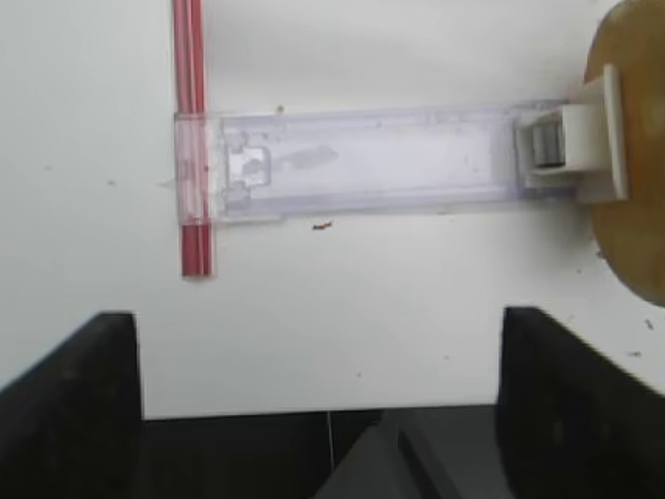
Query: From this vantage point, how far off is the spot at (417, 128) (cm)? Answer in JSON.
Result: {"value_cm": 27.0}
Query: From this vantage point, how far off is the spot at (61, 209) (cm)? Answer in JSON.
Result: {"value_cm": 26.6}
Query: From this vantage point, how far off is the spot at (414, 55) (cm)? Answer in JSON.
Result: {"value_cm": 26.9}
